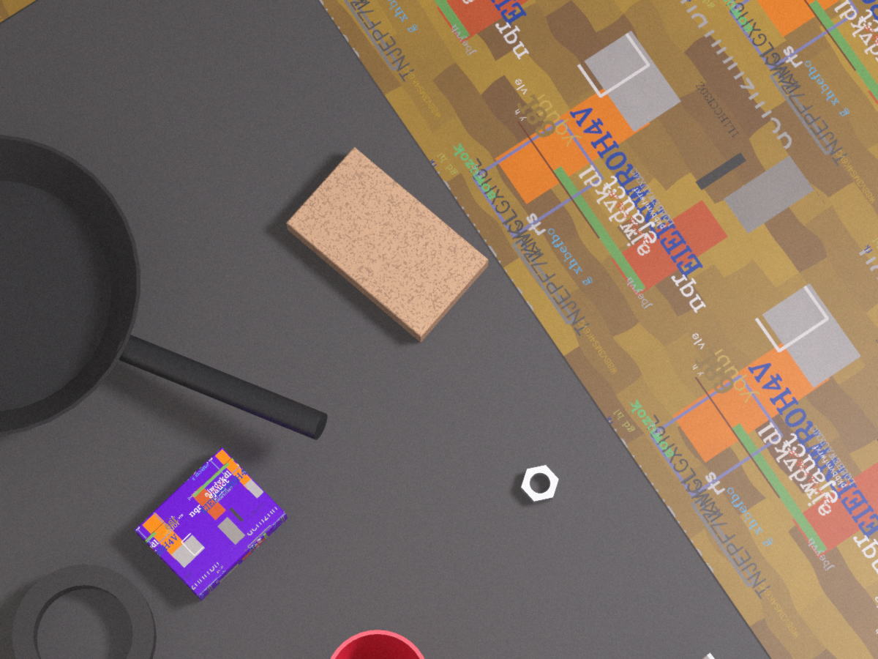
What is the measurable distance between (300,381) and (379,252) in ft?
0.391

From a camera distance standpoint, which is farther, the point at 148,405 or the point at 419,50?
the point at 419,50

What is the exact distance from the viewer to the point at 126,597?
7.639 ft

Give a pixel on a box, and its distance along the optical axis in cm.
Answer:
(211, 523), 233.8 cm

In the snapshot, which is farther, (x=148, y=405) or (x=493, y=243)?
(x=493, y=243)

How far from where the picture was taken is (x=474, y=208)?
3061 mm

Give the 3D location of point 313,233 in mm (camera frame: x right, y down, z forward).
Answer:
(-98, -75, 2385)

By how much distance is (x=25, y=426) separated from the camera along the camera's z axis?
91.85 inches

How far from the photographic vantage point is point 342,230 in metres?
2.386

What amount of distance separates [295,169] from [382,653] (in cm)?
39.4

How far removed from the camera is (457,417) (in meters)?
2.383

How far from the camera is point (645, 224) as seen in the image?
3059mm

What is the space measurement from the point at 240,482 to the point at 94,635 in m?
0.164

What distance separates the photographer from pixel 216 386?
7.629 feet

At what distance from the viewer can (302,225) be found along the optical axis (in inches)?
93.93

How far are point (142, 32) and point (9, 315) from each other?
9.98 inches

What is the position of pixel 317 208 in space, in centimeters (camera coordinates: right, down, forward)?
(-9.5, -9.5, 238.9)
